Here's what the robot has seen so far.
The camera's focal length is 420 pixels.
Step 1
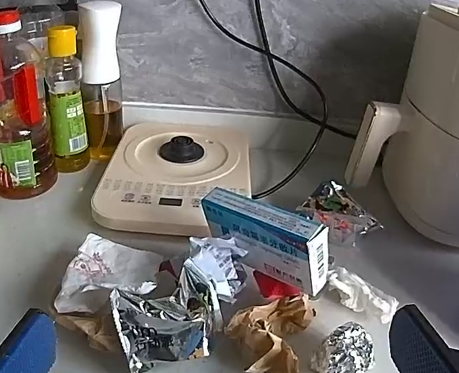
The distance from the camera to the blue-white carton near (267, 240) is 31.4cm.
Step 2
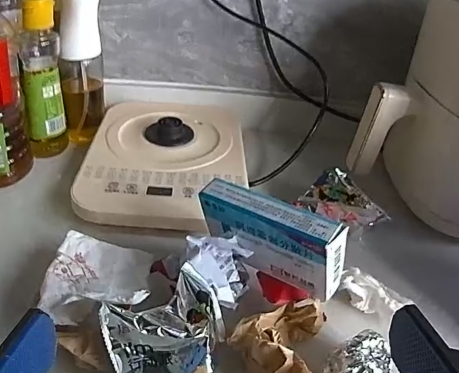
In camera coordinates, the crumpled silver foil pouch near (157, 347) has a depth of 24.1cm.
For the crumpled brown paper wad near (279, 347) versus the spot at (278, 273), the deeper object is the spot at (278, 273).
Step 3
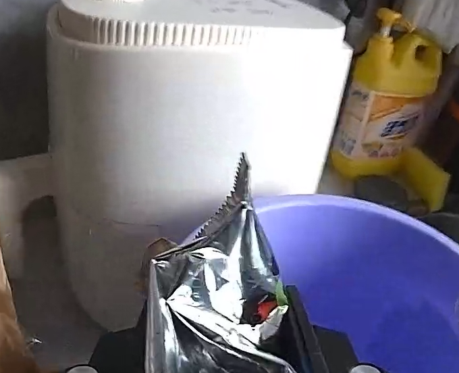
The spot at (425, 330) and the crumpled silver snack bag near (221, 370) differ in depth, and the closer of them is the crumpled silver snack bag near (221, 370).
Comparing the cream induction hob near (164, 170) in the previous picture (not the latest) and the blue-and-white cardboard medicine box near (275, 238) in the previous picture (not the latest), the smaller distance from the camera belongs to the blue-and-white cardboard medicine box.
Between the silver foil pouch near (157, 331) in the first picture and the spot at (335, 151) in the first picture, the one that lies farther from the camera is the spot at (335, 151) in the first picture.
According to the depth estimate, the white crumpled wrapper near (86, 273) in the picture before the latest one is 29.1cm from the camera.
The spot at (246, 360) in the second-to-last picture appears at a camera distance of 27.2cm.
